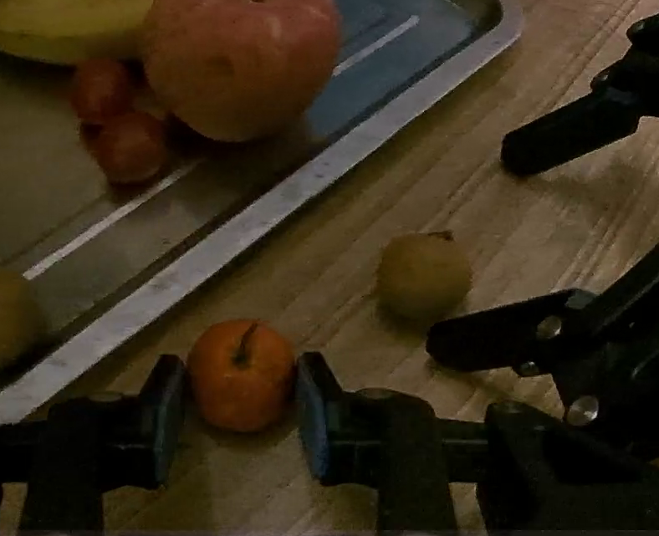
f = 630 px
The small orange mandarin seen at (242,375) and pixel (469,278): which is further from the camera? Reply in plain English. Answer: Out of the small orange mandarin seen at (242,375) and pixel (469,278), the one further from the camera is pixel (469,278).
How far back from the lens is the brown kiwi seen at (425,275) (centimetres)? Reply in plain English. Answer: The brown kiwi seen at (425,275) sits 17.3 cm from the camera.
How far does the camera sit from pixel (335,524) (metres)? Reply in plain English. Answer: The estimated depth of pixel (335,524) from the camera is 0.159 m.
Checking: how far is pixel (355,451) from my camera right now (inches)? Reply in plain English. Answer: The z-distance from the camera to pixel (355,451) is 4.4 in.
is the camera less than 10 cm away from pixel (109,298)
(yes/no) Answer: No.
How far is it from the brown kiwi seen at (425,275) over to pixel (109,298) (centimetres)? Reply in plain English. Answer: A string stretched from the brown kiwi seen at (425,275) to pixel (109,298) would measure 9.5 cm.
